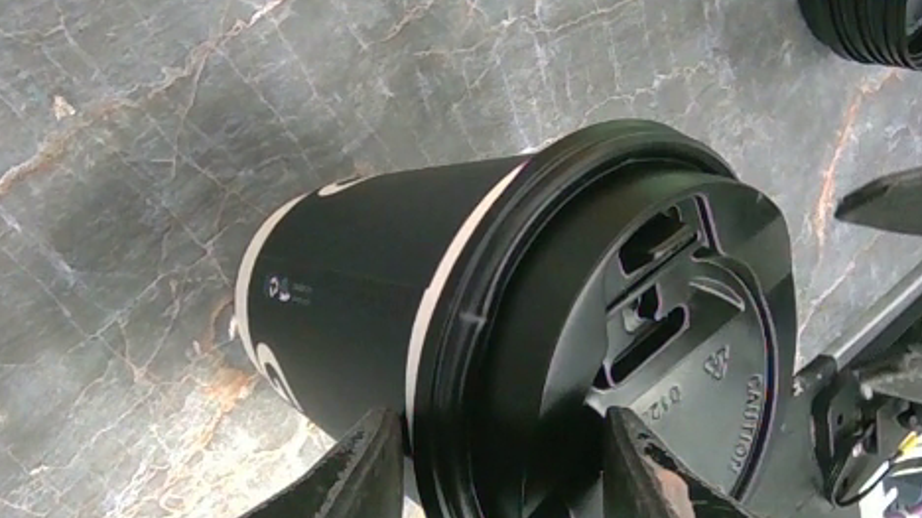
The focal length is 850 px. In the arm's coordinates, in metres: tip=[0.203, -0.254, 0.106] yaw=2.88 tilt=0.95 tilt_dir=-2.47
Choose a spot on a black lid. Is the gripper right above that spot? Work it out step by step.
Black lid: pixel (633, 320)
Spot straight below the gripper: (498, 430)
Gap right in the image ≈ 0.015 m
Gap up in the image ≈ 0.021 m
Image right, in the arm's axes = (cos(yaw), sin(yaw)) = (cos(2.88), sin(2.88)) = (-0.966, 0.259)
Image up, in the arm's axes = (-sin(yaw), cos(yaw)) = (-0.259, -0.966)
Move = gap right × image right + gap up × image up = 0.015 × (-0.966, 0.259) + 0.021 × (-0.259, -0.966) = (-0.020, -0.016) m
New position = tip + move = (0.203, -0.254) + (-0.020, -0.016) = (0.183, -0.270) m
Distance to move = √((-0.020)² + (-0.016)²) = 0.026 m
Lined up (within 0.02 m)? 0.026 ≥ 0.02, so no
